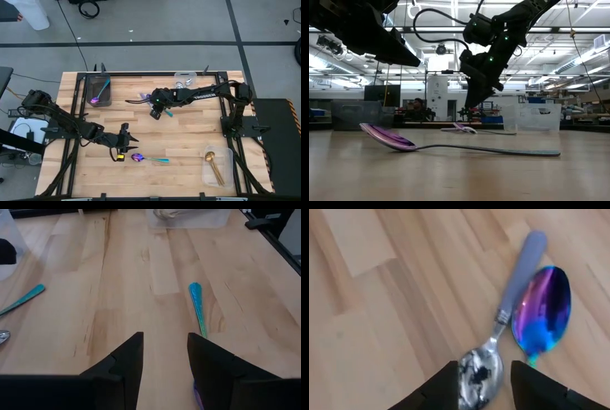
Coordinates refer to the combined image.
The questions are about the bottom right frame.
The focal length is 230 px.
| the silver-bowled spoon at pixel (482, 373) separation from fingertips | 6.0 centimeters. |
